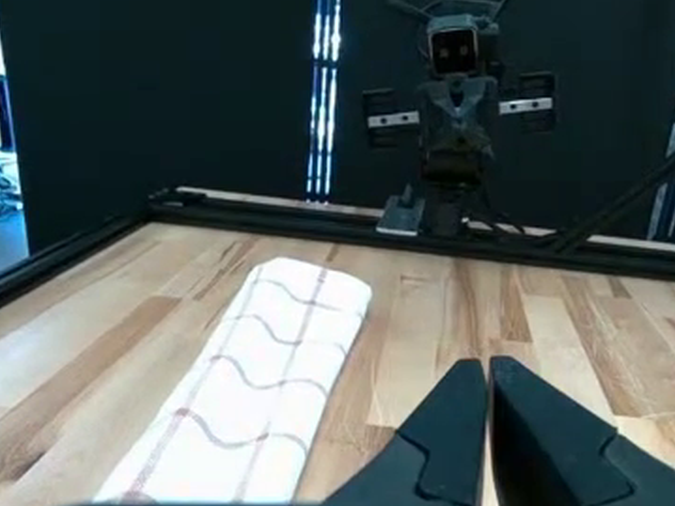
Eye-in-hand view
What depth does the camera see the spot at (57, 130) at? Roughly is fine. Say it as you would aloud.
one hundred seventy-three centimetres

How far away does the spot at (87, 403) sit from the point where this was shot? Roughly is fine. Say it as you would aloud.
forty-three centimetres

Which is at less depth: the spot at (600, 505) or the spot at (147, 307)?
the spot at (600, 505)

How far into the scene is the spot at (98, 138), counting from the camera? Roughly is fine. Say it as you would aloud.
one hundred seventy-one centimetres

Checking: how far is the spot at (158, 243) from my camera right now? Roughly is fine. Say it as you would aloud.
seventy-six centimetres

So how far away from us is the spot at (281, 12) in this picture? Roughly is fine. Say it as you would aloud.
one hundred forty-nine centimetres

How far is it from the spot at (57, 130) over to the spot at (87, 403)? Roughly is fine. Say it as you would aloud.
one hundred forty-seven centimetres

